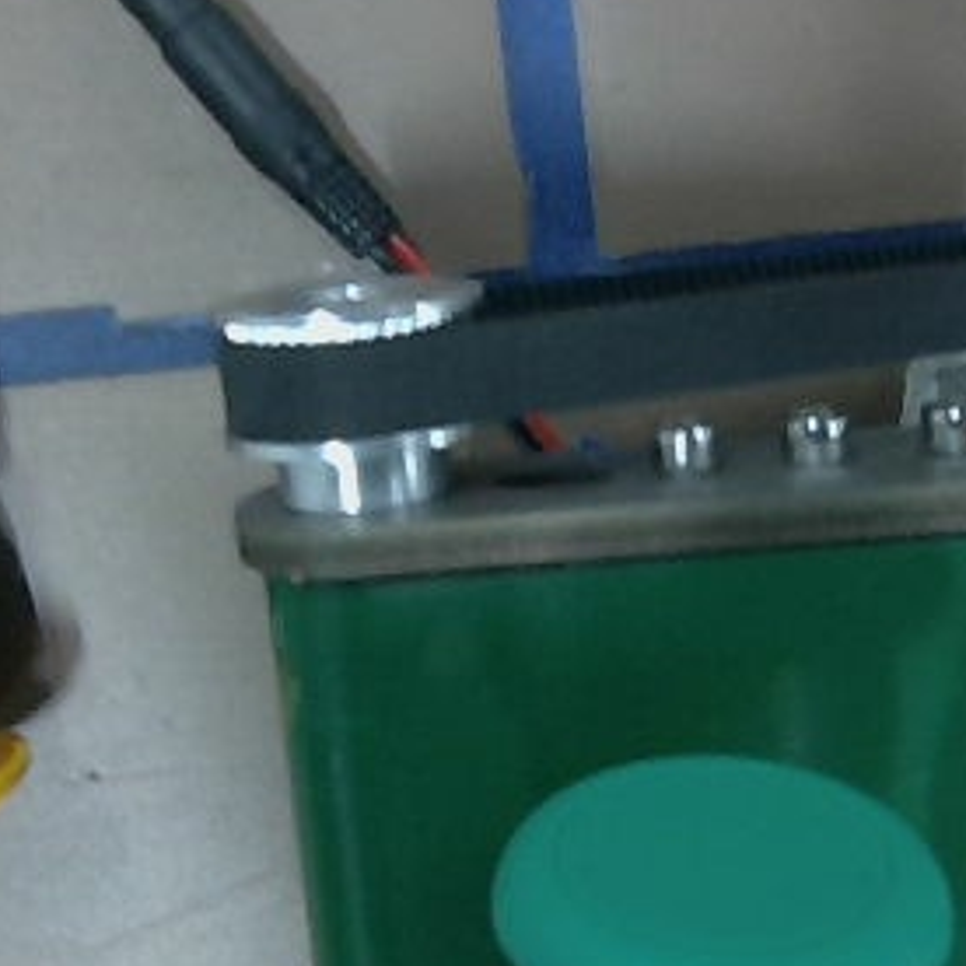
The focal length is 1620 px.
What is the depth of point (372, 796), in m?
0.169
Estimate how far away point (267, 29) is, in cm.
21.5
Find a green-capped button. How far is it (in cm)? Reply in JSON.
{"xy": [694, 901], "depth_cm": 13.6}
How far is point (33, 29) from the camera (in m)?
0.214
